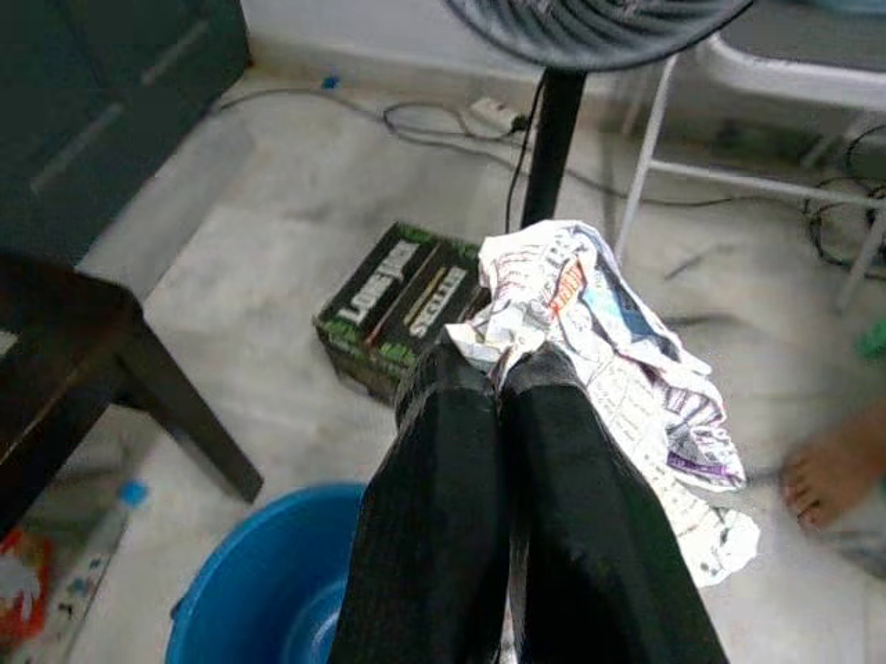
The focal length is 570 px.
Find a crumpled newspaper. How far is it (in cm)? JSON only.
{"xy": [611, 363], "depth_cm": 12.3}
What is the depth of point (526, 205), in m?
0.644
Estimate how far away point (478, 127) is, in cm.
120.3
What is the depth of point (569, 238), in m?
0.121
